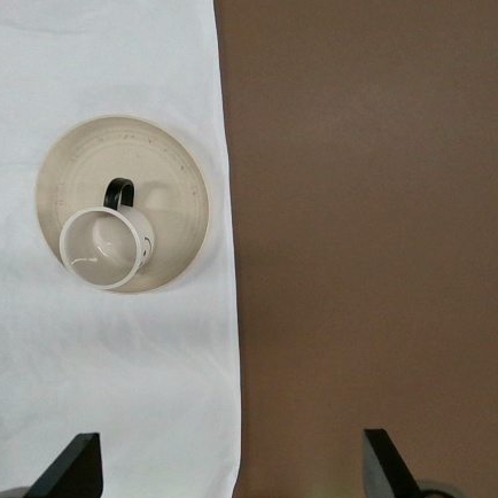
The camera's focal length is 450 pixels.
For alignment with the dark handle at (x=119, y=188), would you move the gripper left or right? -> left
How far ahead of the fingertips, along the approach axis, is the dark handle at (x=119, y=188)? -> 372 millimetres
